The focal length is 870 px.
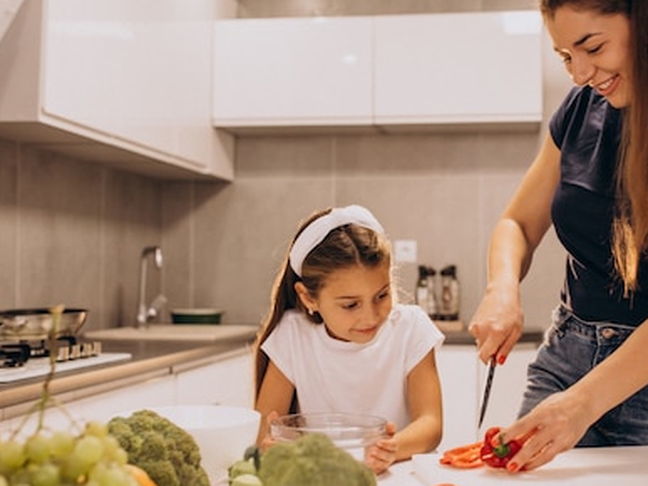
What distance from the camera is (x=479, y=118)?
345 cm

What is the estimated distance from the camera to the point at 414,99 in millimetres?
3500

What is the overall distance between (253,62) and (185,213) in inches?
31.6

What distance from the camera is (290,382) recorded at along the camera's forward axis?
1863 millimetres

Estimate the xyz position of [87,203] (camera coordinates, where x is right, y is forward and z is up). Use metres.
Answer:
(-0.90, 3.40, 0.15)

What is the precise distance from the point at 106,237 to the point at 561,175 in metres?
2.33

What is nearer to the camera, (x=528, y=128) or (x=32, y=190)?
(x=32, y=190)

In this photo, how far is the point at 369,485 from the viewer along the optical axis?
0.74 metres

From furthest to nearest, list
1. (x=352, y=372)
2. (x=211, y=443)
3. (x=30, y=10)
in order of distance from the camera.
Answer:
(x=30, y=10) → (x=352, y=372) → (x=211, y=443)

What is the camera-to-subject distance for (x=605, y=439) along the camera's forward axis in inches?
59.4

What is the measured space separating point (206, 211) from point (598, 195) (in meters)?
2.71

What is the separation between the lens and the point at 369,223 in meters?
1.83

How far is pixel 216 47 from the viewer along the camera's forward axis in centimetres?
370

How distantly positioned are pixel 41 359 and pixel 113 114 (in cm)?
86

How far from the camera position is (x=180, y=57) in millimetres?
3366

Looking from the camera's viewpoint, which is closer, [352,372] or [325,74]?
[352,372]

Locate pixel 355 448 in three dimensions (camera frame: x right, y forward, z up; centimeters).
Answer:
(3, 92, -22)

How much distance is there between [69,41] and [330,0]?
1.68m

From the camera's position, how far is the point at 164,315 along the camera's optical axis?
3912 millimetres

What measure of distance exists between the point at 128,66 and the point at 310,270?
1.39m

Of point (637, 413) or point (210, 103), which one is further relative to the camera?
point (210, 103)

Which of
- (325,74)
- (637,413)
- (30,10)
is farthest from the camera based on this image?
(325,74)

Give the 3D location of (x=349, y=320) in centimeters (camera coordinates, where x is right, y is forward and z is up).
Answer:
(5, 181, -16)
